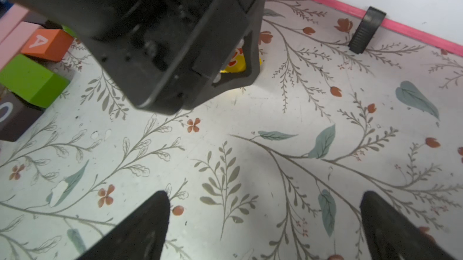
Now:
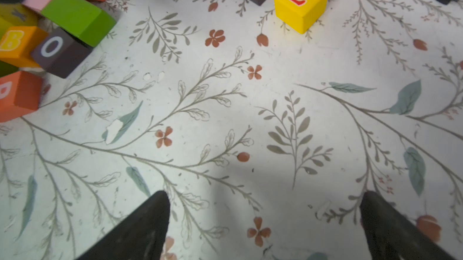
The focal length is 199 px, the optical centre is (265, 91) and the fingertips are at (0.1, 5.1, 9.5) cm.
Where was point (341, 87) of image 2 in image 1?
[268, 136]
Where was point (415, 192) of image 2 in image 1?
[327, 233]
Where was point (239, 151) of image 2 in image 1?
[175, 205]
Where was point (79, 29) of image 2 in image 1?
[30, 94]
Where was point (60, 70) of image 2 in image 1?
[10, 134]
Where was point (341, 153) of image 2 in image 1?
[265, 200]
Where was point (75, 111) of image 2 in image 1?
[21, 175]
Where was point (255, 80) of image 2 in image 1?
[193, 133]
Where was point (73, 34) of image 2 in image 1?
[24, 99]
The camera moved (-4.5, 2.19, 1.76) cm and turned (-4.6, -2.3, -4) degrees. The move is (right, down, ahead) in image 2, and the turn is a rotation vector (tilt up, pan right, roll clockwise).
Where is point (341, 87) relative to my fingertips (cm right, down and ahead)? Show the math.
In image 1: (268, 136)
Lens distortion: small
Without the rotation = (268, 136) rotated by (4.6, 2.3, 4) degrees = (273, 120)
Disparity in x = 273 - 341 = -68 px
Pixels from centre = 273 - 265 = 8 px
Depth = (focal length * move right - pixels from centre * move ahead) / disparity = (199 * (-4.5) - 8 * 1.76) / (-68) = (-895.5 - 14.08) / (-68) = -909.58 / (-68) = 13.4 cm
Right of the camera = (x - centre x) * depth / focal length = (341 - 265) * 13.4 / 199 = 5.1 cm
Down from the camera = (y - centre y) * depth / focal length = (87 - 91) * 13.4 / 199 = -0.3 cm
From the fingertips = (right, down, depth) - fingertips = (5.1, -0.3, 13.4) - (0.1, 5.1, 9.5) = (5.0, -5.4, 3.9) cm
Would the fingertips close on that exact spot? no
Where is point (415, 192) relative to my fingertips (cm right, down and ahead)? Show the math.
In image 1: (327, 233)
Lens distortion: small
Without the rotation = (327, 233) rotated by (4.6, 2.3, 4) degrees = (323, 216)
Disparity in x = 323 - 415 = -92 px
Pixels from centre = 323 - 265 = 58 px
Depth = (focal length * move right - pixels from centre * move ahead) / disparity = (199 * (-4.5) - 58 * 1.76) / (-92) = (-895.5 - 102.08) / (-92) = -997.58 / (-92) = 10.8 cm
Right of the camera: about 8.2 cm
Down from the camera: about 5.1 cm
From the fingertips = (right, down, depth) - fingertips = (8.2, 5.1, 10.8) - (0.1, 5.1, 9.5) = (8.1, 0.0, 1.3) cm
Would the fingertips close on that exact spot? no
